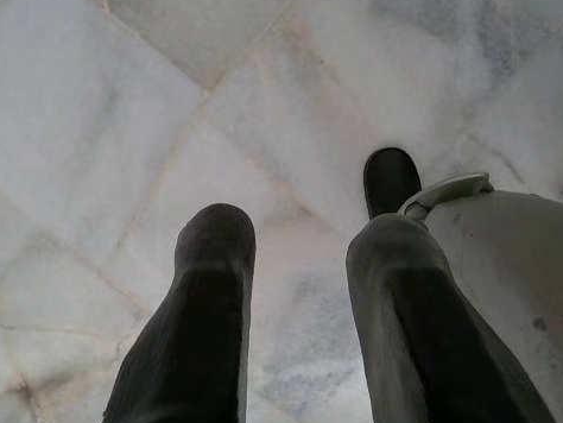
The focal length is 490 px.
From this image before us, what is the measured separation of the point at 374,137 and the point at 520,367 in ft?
1.86

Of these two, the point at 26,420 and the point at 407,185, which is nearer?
the point at 407,185

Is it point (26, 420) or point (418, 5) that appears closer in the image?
point (418, 5)

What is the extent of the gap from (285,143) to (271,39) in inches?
5.03

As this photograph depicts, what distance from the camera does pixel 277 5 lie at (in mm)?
596

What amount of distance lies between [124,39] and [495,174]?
0.50m

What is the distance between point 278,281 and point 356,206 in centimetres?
14.1

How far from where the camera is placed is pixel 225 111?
2.014 ft

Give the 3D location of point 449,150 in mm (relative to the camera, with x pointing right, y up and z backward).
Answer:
(209, 77, -613)

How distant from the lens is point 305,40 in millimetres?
601

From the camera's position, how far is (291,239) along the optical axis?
63.1cm

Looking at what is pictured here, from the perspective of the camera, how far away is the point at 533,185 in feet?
2.01

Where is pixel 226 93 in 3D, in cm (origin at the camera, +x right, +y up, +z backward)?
(-7.0, 14.9, -61.1)

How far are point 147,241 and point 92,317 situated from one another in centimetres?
13.6

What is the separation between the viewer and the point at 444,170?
616mm

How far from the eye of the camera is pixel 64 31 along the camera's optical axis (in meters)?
0.61

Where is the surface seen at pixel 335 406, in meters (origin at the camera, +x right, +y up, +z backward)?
(0.073, -0.264, -0.655)

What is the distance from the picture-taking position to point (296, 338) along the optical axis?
64.5 cm

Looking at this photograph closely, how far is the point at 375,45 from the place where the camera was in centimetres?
60.0

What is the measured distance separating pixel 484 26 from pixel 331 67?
0.19m
